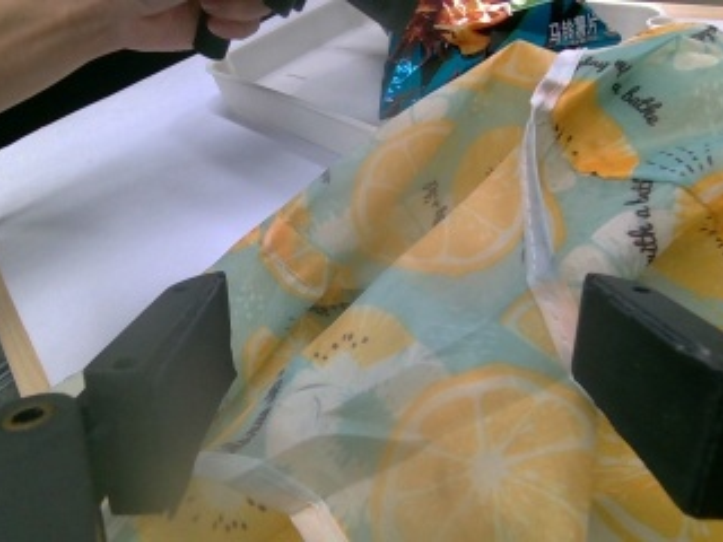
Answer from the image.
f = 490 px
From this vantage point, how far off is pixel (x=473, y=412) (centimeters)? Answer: 10.8 centimeters
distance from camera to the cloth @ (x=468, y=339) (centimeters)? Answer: 11.6 centimeters
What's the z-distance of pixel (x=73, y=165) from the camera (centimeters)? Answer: 43.8 centimeters
